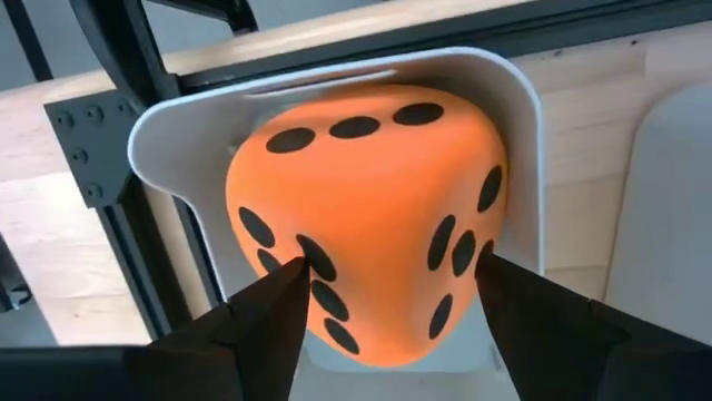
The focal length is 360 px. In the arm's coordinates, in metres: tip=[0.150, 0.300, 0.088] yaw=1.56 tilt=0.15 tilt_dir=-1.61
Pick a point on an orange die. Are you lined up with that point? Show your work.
Orange die: at (367, 224)
Going straight down, the gripper lands at: (392, 267)
Gap right in the image ≈ -0.005 m
Gap up in the image ≈ 0.020 m
Image right, in the arm's axes = (cos(yaw), sin(yaw)) = (cos(1.56), sin(1.56)) = (0.011, 1.000)
Image up, in the arm's axes = (-sin(yaw), cos(yaw)) = (-1.000, 0.011)
Move = gap right × image right + gap up × image up = -0.005 × (0.011, 1.000) + 0.020 × (-1.000, 0.011) = (-0.020, -0.005) m
New position = tip + move = (0.150, 0.300) + (-0.020, -0.005) = (0.130, 0.295) m
Distance to move = √((-0.020)² + (-0.005)²) = 0.021 m
Lined up (within 0.02 m)? 0.021 ≥ 0.02, so no
